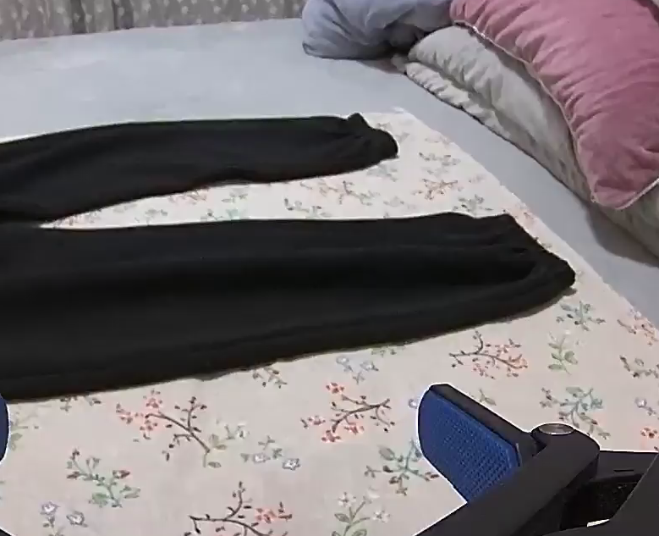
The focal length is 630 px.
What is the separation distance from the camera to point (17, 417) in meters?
0.34

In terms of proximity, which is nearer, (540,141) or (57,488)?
(57,488)

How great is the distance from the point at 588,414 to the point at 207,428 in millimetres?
233

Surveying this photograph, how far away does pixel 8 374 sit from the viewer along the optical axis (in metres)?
0.36

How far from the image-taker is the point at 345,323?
43.1 cm

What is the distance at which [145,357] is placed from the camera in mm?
389

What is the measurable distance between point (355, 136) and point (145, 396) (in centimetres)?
46.2

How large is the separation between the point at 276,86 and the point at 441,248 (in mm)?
576

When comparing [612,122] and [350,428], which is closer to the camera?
[350,428]

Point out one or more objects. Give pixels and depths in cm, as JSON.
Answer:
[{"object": "floral cloth", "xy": [256, 466], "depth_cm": 32.8}]

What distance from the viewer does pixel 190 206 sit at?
0.59 m

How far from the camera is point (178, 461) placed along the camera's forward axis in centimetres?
32.7

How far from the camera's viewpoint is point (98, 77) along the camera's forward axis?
3.293ft

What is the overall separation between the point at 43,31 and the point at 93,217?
1952 millimetres

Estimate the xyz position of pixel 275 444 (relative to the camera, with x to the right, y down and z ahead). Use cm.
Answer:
(-2.8, 9.7, 34.3)

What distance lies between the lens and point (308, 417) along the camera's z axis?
0.36m

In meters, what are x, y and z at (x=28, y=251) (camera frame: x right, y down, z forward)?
(-0.245, -0.013, 0.481)

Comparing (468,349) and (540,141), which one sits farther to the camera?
(540,141)
